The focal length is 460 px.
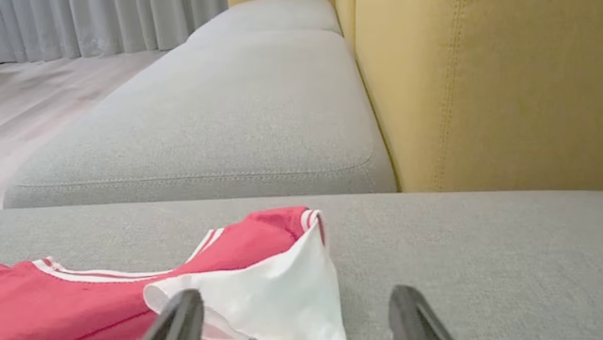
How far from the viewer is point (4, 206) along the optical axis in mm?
645

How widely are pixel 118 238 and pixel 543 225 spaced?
0.346 m

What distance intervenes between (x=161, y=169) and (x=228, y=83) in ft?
1.061

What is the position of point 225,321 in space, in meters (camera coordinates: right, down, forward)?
(-0.037, 0.072, 0.212)

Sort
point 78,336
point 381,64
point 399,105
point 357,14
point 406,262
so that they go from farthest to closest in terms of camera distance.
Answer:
1. point 357,14
2. point 381,64
3. point 399,105
4. point 406,262
5. point 78,336

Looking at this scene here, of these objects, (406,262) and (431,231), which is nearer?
(406,262)

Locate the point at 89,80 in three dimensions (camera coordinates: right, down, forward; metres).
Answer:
(-1.304, -0.541, 2.974)

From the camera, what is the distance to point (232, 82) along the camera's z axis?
0.918 meters

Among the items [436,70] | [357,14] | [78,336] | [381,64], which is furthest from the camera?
[357,14]

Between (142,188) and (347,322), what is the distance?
43.0cm

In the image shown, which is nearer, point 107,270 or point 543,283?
point 543,283

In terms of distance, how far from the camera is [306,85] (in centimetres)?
89.8

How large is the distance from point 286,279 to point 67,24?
409.6 cm

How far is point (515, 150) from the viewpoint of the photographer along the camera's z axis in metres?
0.534

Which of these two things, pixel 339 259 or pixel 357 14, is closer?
pixel 339 259

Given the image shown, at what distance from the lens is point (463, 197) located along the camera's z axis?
442 millimetres

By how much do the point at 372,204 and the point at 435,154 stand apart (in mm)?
185

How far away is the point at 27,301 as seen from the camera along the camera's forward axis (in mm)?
256

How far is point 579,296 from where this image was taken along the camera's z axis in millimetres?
283

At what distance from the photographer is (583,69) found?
19.51 inches

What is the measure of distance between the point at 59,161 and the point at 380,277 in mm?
540

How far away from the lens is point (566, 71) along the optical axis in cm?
49.7

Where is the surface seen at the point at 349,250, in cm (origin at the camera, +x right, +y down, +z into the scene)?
(3.6, 6.0, 34.0)
